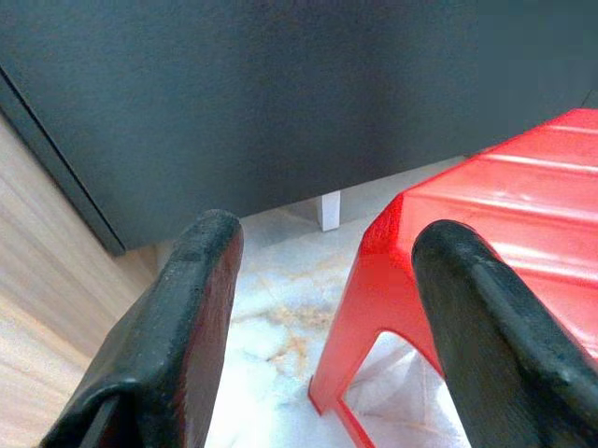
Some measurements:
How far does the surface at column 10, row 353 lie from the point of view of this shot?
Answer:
12.9 in
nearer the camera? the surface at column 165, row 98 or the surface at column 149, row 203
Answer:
the surface at column 165, row 98
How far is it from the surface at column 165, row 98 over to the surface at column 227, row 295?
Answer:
13.6 in
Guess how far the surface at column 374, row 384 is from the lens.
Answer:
24.3 in
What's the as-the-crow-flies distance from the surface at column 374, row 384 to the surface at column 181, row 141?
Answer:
18.8 in
